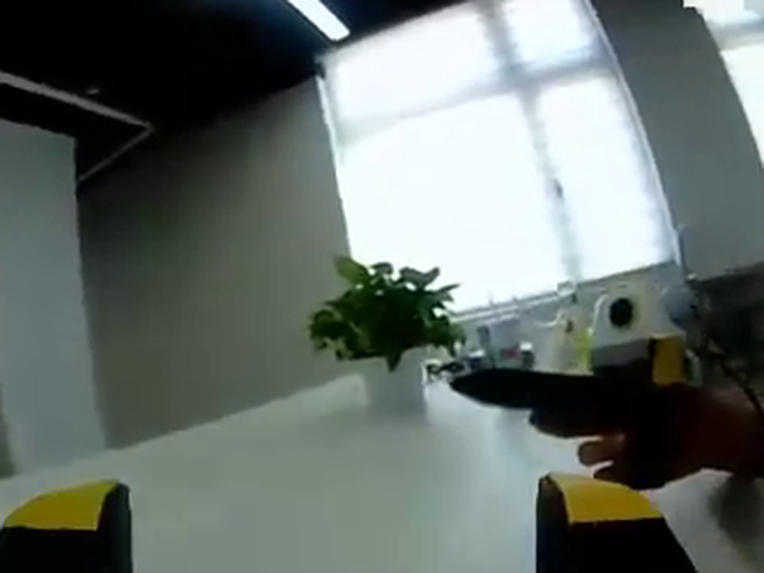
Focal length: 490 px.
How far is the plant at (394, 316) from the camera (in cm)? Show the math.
Real size ≈ 31.8 cm
Edges: (321, 306), (455, 325)
Apparent size = √((455 - 321)² + (325 - 306)²) = 135 px
Depth = focal length · real size / apparent size = 490 · 31.8 / 135 = 115.4 cm
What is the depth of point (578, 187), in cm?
216.1
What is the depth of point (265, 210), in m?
2.906
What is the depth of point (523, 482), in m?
0.442
